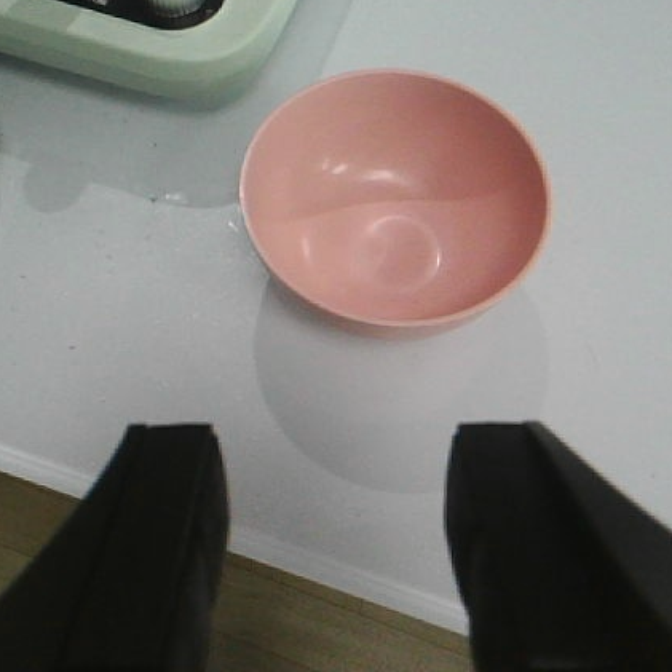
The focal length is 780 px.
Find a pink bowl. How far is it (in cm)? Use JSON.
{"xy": [395, 192], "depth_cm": 39.4}
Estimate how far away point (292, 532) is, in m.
0.325
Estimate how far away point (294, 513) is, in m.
0.329
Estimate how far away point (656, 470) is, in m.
0.341
